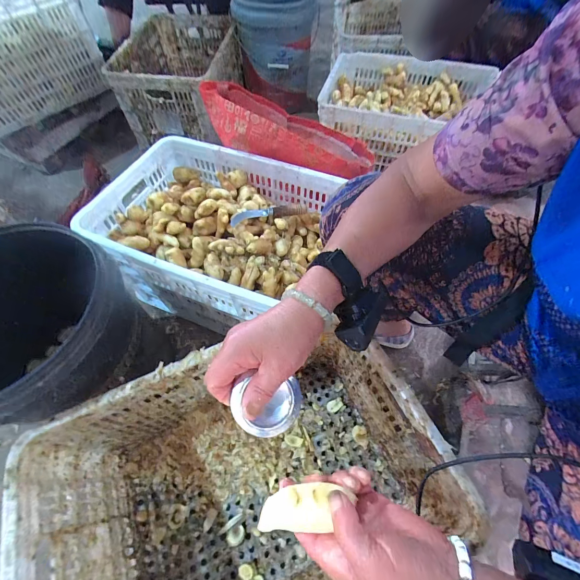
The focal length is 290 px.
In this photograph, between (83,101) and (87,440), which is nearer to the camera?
(87,440)

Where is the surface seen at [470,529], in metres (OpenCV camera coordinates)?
(0.211, 0.279, 0.343)

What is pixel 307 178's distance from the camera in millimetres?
679

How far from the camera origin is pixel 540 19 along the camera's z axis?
893mm

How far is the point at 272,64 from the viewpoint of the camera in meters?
1.10

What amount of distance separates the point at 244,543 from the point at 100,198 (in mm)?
751

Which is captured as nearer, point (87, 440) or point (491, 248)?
point (491, 248)

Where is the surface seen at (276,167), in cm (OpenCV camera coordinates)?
(-3.1, -28.6, 68.3)

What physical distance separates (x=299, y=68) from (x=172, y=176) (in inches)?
33.35

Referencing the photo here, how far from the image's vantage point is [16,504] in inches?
14.25

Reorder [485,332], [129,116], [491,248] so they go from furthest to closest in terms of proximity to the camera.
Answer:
[129,116], [485,332], [491,248]

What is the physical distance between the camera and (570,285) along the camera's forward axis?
0.785 feet

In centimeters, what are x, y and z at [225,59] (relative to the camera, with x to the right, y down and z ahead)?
(-22.2, -78.6, 100.2)

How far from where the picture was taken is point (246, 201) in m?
0.68

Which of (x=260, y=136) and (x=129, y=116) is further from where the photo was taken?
(x=129, y=116)

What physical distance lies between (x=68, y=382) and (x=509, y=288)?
2.016 feet

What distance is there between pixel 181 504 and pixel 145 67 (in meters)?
1.45

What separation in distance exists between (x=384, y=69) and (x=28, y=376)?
1.27 meters

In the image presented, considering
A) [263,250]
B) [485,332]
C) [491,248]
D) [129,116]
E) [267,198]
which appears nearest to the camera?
[491,248]

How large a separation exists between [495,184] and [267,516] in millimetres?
353

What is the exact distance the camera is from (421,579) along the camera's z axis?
7.80 inches

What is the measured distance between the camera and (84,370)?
0.42 m

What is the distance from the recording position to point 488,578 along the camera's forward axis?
206mm
